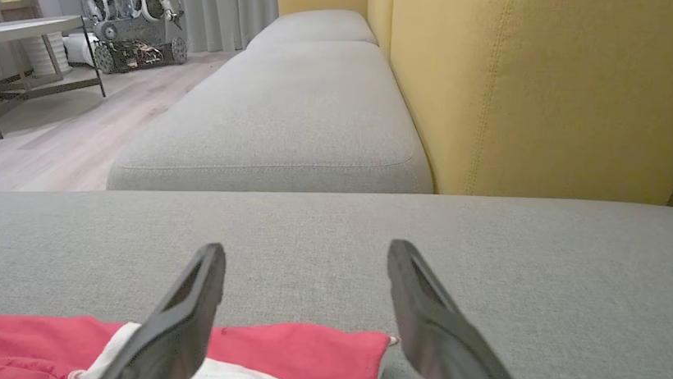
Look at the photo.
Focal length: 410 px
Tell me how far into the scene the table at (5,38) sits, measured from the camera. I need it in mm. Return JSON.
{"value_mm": 1727}
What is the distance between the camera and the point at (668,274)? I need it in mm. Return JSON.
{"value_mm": 339}
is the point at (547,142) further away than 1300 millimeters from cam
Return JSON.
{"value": false}
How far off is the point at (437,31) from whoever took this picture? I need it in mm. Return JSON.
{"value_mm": 740}
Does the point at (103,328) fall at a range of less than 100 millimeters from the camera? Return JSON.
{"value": false}
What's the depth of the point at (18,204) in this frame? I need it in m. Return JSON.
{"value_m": 0.467}
